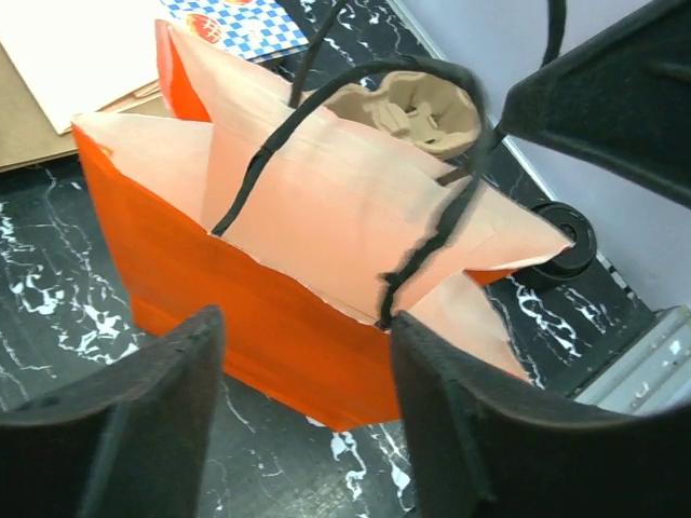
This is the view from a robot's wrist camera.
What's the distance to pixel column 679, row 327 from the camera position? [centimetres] about 56 cm
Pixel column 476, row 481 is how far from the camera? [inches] about 3 in
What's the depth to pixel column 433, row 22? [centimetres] about 64 cm
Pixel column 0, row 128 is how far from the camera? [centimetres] about 39 cm
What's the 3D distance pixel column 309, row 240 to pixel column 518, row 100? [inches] about 3 in
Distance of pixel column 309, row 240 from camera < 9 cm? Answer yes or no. no
